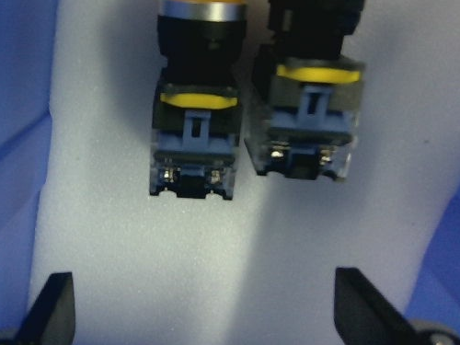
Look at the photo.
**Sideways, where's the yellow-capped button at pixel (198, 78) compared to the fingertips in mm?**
left by 2

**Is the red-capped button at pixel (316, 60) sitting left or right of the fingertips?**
right

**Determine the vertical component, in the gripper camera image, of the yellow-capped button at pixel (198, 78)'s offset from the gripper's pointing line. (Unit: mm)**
up by 76

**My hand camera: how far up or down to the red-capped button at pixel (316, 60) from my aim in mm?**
up by 82

